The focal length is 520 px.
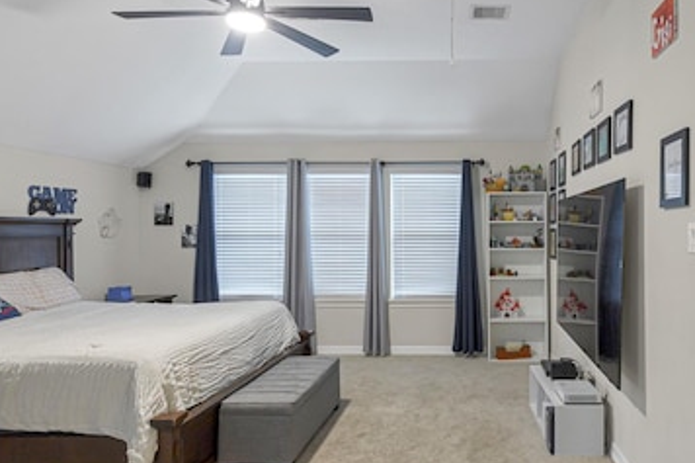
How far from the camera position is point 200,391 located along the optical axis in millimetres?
3038

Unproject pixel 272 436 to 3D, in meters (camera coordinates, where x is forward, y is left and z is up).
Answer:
(3.02, 0.37, -1.11)

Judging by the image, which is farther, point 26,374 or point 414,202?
point 414,202

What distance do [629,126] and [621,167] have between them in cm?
26

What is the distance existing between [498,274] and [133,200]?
4.07m

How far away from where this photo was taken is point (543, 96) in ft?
16.0

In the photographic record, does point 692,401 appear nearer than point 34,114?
Yes

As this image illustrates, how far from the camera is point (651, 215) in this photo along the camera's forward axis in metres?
2.16

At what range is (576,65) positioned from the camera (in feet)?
12.1

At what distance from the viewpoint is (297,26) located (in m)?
4.06

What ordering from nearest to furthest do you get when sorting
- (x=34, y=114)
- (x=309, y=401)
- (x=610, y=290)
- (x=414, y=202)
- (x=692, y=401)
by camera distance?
(x=692, y=401) < (x=610, y=290) < (x=309, y=401) < (x=34, y=114) < (x=414, y=202)

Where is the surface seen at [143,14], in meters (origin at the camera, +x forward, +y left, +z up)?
(2.95, 1.01, 1.13)

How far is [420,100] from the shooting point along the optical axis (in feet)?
17.0

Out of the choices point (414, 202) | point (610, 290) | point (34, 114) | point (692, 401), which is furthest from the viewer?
point (414, 202)

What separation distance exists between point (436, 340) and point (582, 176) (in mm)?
2751

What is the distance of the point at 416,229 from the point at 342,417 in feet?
8.19

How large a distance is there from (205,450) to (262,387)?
1.43 feet

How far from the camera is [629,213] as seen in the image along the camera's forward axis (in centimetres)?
242

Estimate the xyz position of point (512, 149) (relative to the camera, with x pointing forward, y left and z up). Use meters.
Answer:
(5.49, -1.83, 0.90)

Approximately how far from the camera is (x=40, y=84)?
4255mm

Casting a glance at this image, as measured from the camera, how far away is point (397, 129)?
5.59 m

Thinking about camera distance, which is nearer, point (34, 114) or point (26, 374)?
point (26, 374)

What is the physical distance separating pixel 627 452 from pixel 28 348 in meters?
3.06
